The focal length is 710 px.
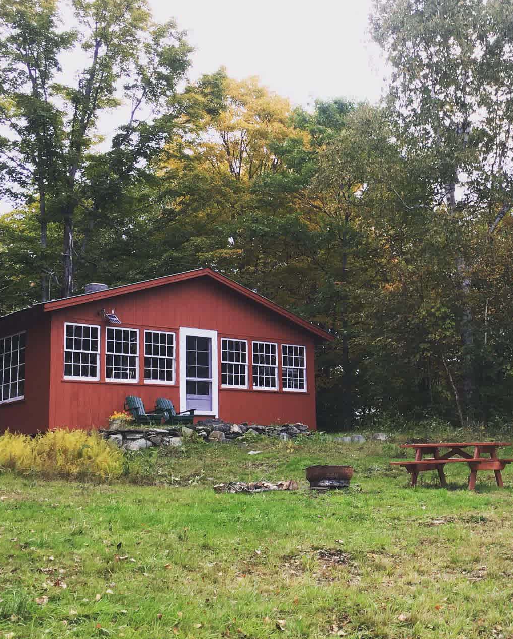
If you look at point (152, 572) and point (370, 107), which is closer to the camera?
point (152, 572)

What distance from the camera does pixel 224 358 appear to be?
20.9 metres

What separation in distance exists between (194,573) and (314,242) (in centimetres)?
2242

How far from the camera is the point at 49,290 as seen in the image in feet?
91.2

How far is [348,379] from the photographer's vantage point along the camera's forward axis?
27.3 metres

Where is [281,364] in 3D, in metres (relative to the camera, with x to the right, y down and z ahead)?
(0.79, 1.39, 22.14)

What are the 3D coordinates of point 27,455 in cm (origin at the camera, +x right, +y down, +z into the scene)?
(-398, 236, 1244)

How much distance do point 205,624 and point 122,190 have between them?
24809 mm

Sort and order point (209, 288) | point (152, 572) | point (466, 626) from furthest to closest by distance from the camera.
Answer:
1. point (209, 288)
2. point (152, 572)
3. point (466, 626)

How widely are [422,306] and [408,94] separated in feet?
24.9

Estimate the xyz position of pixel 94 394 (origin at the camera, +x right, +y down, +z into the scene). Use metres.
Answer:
(-4.10, 1.91, 18.16)

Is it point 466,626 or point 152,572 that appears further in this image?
point 152,572

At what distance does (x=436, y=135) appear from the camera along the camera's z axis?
71.9 feet

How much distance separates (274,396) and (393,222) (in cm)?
653

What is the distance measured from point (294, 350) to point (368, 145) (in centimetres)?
690

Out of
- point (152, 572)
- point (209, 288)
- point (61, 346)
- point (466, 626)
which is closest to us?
point (466, 626)

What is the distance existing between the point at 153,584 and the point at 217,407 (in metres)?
14.4

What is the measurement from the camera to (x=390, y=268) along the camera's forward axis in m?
20.8

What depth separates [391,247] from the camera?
22.3 meters

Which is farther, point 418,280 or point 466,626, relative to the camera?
point 418,280

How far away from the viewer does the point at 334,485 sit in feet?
35.3

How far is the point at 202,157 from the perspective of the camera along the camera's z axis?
3198 cm

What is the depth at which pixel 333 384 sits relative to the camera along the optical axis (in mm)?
28527
